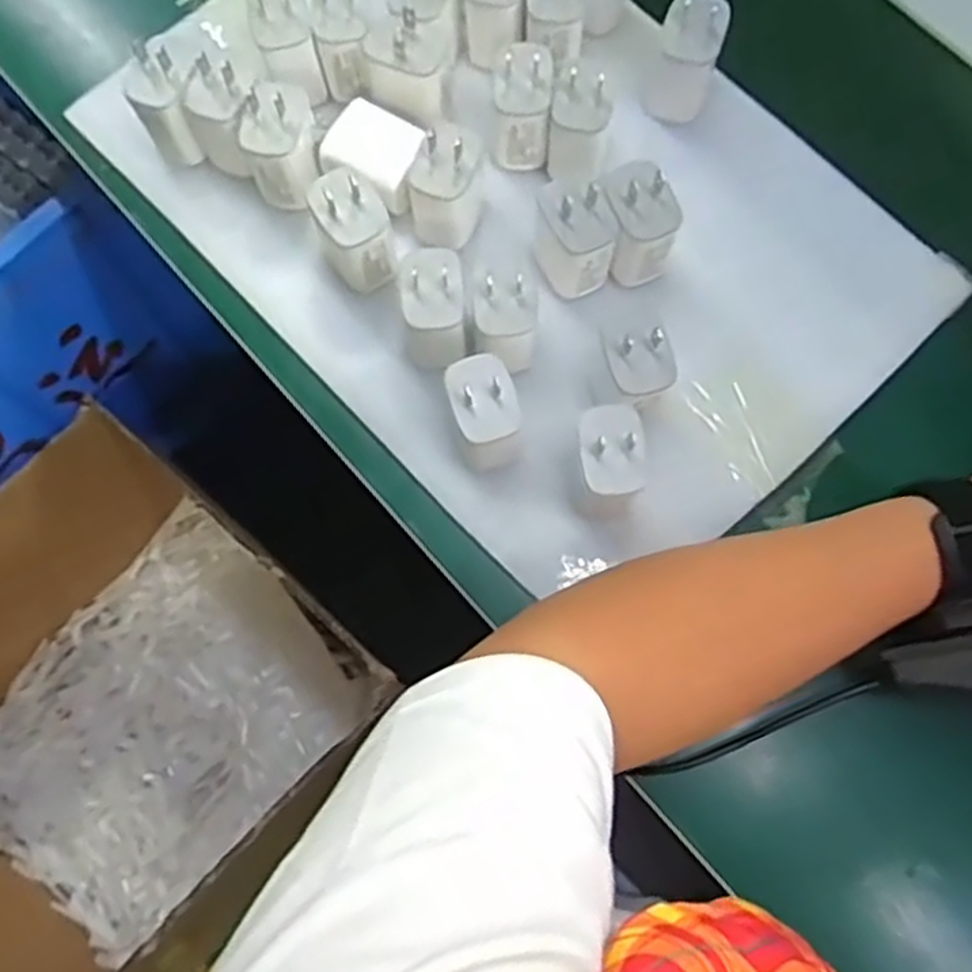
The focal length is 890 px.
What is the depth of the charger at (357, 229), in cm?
43.2
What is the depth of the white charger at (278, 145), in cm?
44.3
